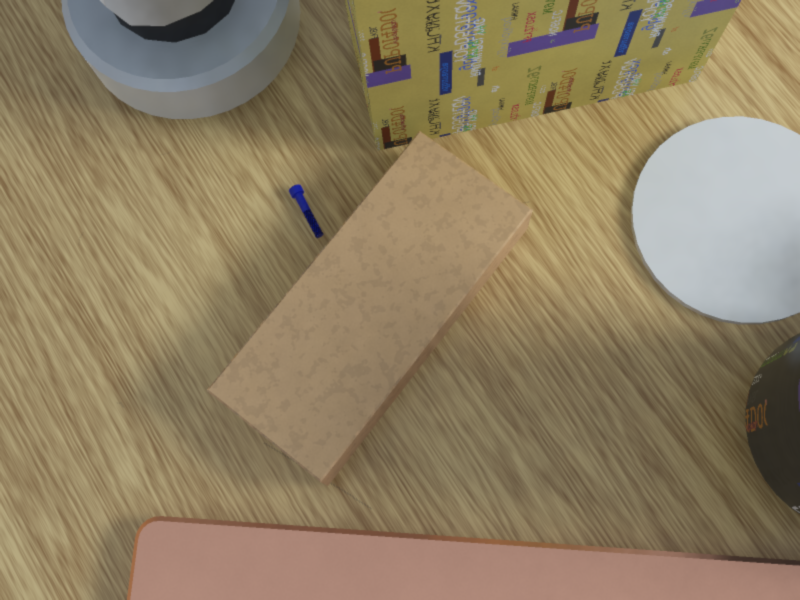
From the camera, how far is the bolt at (305, 208)? A rough figure will do.
0.42 meters
From the camera, how far is the box at (371, 307)? A rough figure will do.
0.38 meters
From the camera, how far is the spot at pixel (161, 7)? A rough figure will do.
0.35 meters
From the camera, how far is the spot at pixel (791, 193)? A rough figure will do.
0.41 meters
